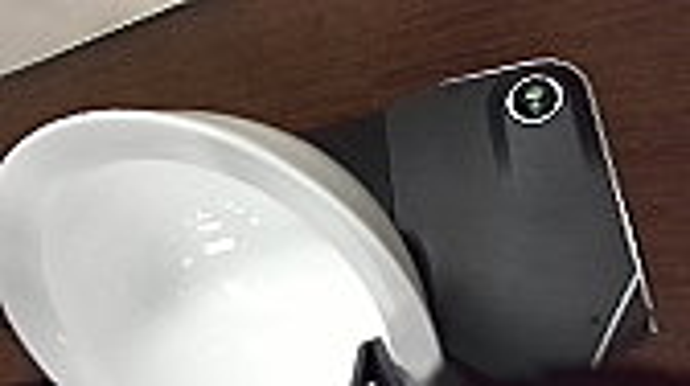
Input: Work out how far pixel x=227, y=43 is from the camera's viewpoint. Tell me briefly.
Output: Depth: 81.8 cm.
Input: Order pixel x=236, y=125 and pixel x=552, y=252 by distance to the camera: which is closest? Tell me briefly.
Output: pixel x=236, y=125
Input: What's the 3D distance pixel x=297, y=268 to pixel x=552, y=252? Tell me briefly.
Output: Approximately 31.7 cm.
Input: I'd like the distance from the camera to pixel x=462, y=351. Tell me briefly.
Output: Roughly 39.0 cm from the viewpoint.
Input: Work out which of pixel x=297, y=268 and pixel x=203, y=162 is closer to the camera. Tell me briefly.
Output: Pixel x=203, y=162, it seems.
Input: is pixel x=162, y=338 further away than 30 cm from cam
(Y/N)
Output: N
